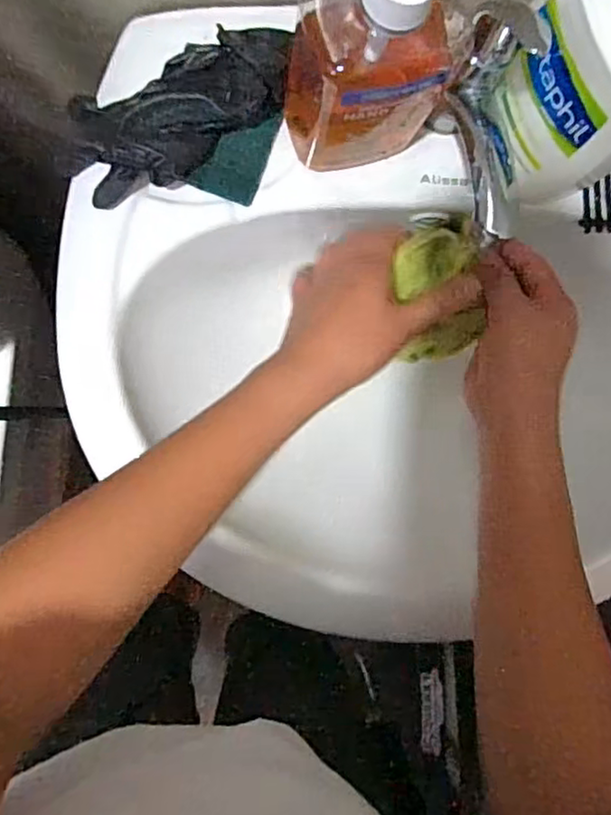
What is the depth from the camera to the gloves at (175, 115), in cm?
38.2
